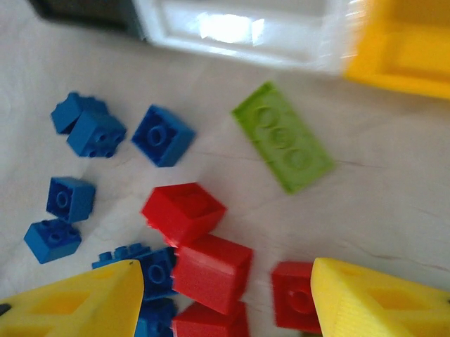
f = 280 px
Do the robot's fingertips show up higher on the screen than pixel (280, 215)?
No
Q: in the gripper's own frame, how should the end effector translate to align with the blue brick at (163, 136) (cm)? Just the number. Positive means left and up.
4.1, 1.0
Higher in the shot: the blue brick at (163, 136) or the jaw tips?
The blue brick at (163, 136)
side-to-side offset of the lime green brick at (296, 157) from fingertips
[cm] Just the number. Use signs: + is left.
-4.2
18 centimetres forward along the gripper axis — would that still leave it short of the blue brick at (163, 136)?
No
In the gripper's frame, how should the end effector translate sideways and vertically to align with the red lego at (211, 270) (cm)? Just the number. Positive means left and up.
0.8, -5.3
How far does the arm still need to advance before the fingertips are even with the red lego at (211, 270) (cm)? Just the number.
5.2
